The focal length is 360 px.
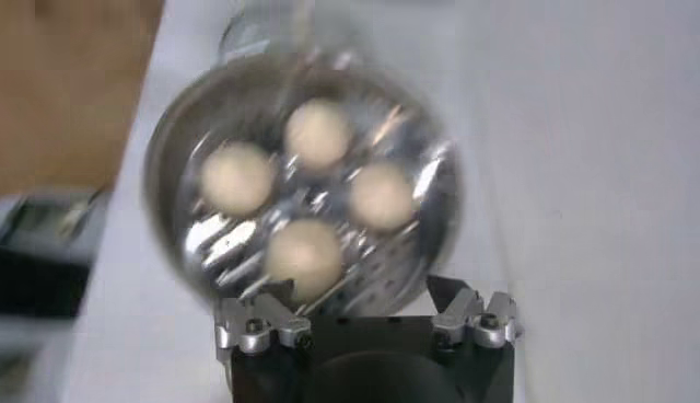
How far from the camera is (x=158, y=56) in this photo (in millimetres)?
650

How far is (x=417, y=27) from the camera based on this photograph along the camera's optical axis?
2.595 feet

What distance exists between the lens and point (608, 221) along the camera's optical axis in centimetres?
64.6

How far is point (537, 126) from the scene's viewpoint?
71.7 cm

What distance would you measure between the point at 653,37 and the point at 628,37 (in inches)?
2.12

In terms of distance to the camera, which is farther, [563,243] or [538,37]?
[538,37]

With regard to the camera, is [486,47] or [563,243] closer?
[563,243]

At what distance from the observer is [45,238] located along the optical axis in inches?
40.67

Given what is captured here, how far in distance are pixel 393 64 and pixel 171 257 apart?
1.918 ft

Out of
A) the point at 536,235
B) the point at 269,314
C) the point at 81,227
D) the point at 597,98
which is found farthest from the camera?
the point at 81,227

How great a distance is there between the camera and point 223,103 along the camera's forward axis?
15.50 inches

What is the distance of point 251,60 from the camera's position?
378 mm

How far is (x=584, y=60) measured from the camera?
823 millimetres

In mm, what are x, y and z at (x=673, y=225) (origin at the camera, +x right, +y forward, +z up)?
(600, 667, -32)

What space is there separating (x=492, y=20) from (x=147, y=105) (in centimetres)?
75.8

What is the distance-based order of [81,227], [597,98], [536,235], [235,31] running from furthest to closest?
1. [81,227]
2. [597,98]
3. [235,31]
4. [536,235]

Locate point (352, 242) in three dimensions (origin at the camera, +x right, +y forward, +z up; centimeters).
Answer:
(0.1, 39.5, -3.8)

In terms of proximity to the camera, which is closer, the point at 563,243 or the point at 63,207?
the point at 563,243

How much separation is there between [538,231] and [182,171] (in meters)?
0.561

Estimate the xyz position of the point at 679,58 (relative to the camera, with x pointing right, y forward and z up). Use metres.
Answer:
(0.741, 0.809, 0.337)

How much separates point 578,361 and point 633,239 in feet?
0.866

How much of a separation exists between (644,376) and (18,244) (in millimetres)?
1460

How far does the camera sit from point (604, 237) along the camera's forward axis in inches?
24.78
